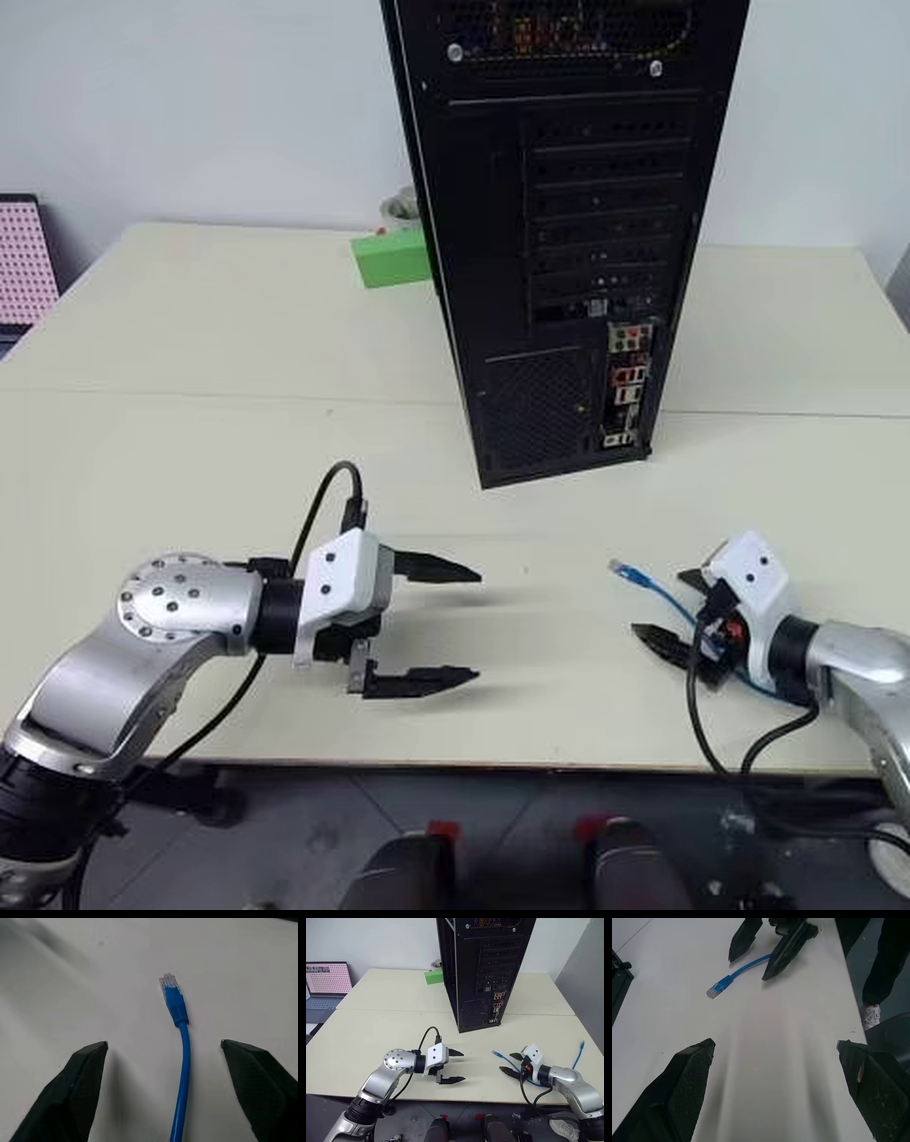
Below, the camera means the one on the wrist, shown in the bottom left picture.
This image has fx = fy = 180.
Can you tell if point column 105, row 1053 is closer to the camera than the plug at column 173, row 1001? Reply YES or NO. YES.
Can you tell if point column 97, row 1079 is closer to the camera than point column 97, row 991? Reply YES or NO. YES.
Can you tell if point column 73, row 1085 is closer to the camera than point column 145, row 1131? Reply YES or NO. YES.
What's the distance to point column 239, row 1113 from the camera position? About 0.089 metres.
